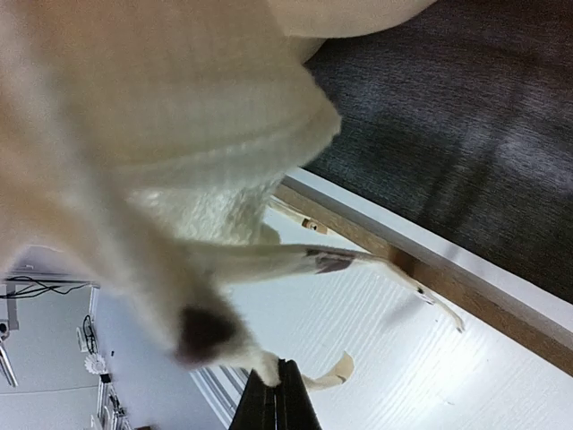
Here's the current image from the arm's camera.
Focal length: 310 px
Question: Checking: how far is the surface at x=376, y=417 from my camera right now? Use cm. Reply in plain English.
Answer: Around 22.4 cm.

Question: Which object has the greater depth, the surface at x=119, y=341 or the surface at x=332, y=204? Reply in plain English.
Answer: The surface at x=119, y=341, by depth.

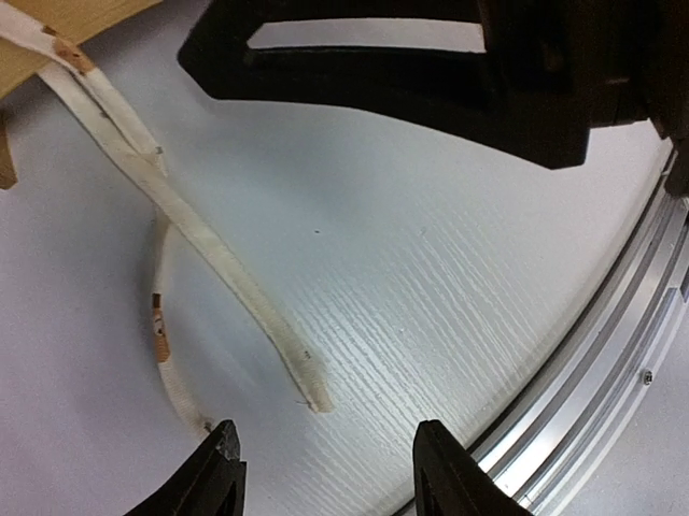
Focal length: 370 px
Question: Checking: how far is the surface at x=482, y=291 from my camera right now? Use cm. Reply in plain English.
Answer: Around 18.2 cm.

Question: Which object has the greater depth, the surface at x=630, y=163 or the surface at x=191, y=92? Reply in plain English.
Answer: The surface at x=630, y=163, by depth.

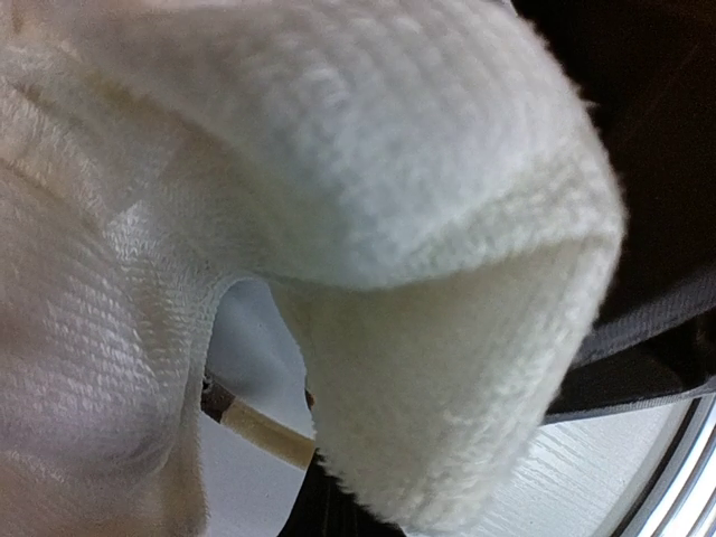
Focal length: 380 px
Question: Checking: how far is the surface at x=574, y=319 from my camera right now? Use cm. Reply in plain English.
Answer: Around 3.5 cm.

